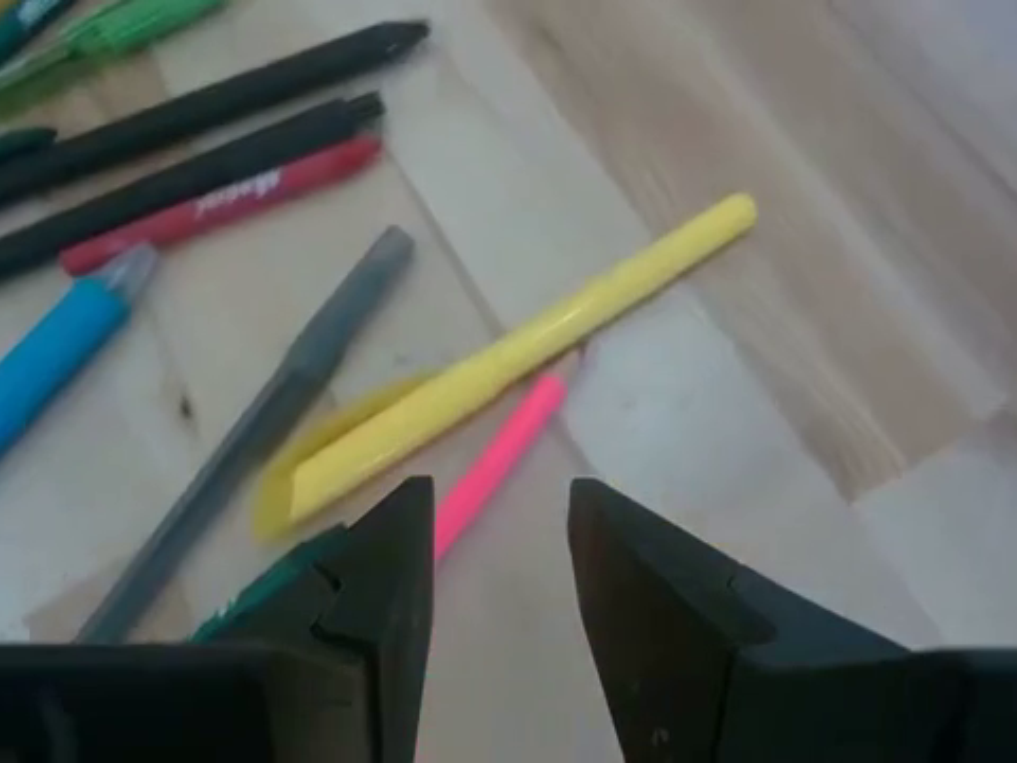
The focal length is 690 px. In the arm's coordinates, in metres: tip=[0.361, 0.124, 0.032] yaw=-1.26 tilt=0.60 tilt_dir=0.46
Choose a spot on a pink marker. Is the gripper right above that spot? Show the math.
Pink marker: at (532, 414)
Spot straight below the gripper: (509, 512)
Gap right in the image ≈ 0.006 m
Gap up in the image ≈ 0.022 m
Image right, in the arm's axes = (cos(yaw), sin(yaw)) = (cos(-1.26), sin(-1.26)) = (0.306, -0.952)
Image up, in the arm's axes = (-sin(yaw), cos(yaw)) = (0.952, 0.306)
Move = gap right · image right + gap up · image up = 0.006 · (0.306, -0.952) + 0.022 · (0.952, 0.306) = (0.023, 0.001) m
Goal = tip + move = (0.361, 0.124) + (0.023, 0.001) = (0.384, 0.125) m
Length of the move = √(0.023² + 0.001²) = 0.023 m
Lined up (within 0.02 m)? 0.023 ≥ 0.02, so no
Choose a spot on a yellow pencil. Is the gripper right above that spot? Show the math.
Yellow pencil: at (462, 391)
Spot straight below the gripper: (509, 512)
Gap right in the image ≈ -0.009 m
Gap up in the image ≈ 0.027 m
Image right, in the arm's axes = (cos(yaw), sin(yaw)) = (cos(-1.26), sin(-1.26)) = (0.306, -0.952)
Image up, in the arm's axes = (-sin(yaw), cos(yaw)) = (0.952, 0.306)
Move = gap right · image right + gap up · image up = -0.009 · (0.306, -0.952) + 0.027 · (0.952, 0.306) = (0.023, 0.017) m
Goal = tip + move = (0.361, 0.124) + (0.023, 0.017) = (0.384, 0.141) m
Length of the move = √(0.023² + 0.017²) = 0.029 m
Lined up (within 0.02 m)? 0.029 ≥ 0.02, so no
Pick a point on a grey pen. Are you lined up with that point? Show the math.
Grey pen: at (312, 361)
Spot straight below the gripper: (509, 512)
Gap right in the image ≈ -0.045 m
Gap up in the image ≈ 0.036 m
Image right, in the arm's axes = (cos(yaw), sin(yaw)) = (cos(-1.26), sin(-1.26)) = (0.306, -0.952)
Image up, in the arm's axes = (-sin(yaw), cos(yaw)) = (0.952, 0.306)
Move = gap right · image right + gap up · image up = -0.045 · (0.306, -0.952) + 0.036 · (0.952, 0.306) = (0.021, 0.054) m
Goal = tip + move = (0.361, 0.124) + (0.021, 0.054) = (0.382, 0.178) m
Length of the move = √(0.021² + 0.054²) = 0.058 m
Lined up (within 0.02 m)? 0.058 ≥ 0.02, so no
